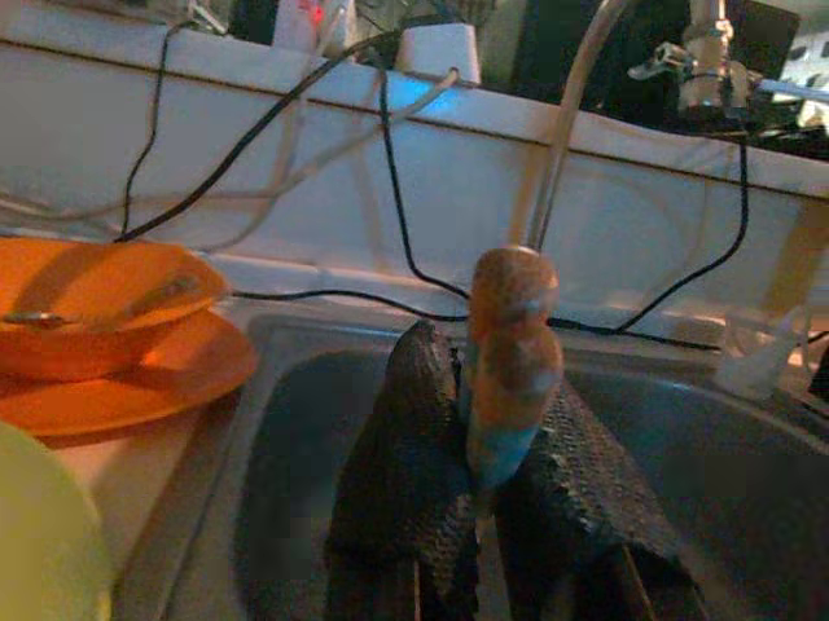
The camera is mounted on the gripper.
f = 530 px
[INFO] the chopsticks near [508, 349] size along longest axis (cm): 3
